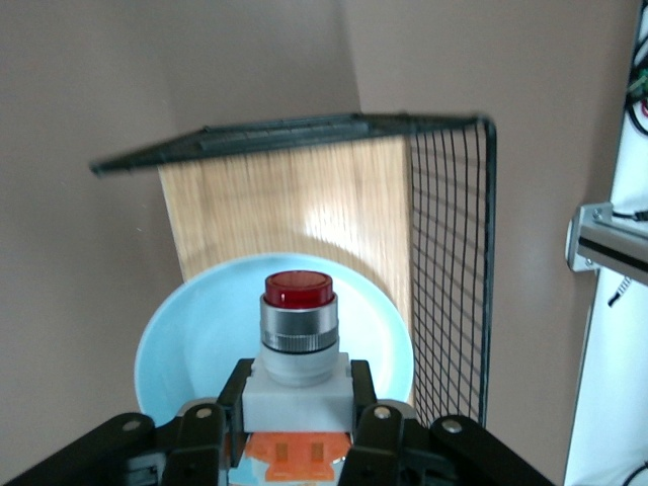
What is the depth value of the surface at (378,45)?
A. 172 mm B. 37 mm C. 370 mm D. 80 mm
C
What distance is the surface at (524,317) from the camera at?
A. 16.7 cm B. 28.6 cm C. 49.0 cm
C
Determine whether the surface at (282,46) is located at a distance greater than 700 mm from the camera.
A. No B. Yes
A
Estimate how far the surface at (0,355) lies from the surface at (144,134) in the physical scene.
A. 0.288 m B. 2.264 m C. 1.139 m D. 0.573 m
A
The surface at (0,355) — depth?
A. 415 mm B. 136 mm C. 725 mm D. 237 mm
A
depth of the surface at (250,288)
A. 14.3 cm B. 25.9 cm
B
